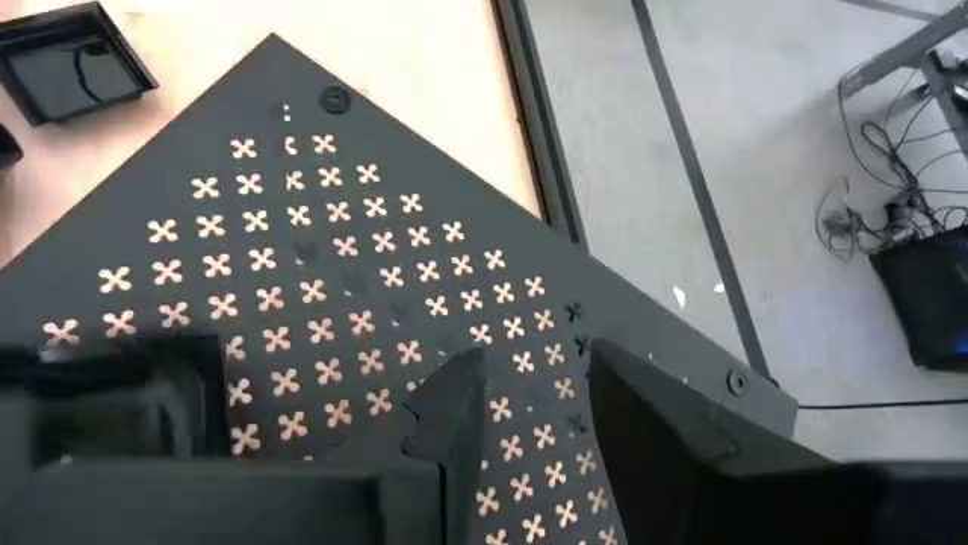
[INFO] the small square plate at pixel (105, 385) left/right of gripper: Left.
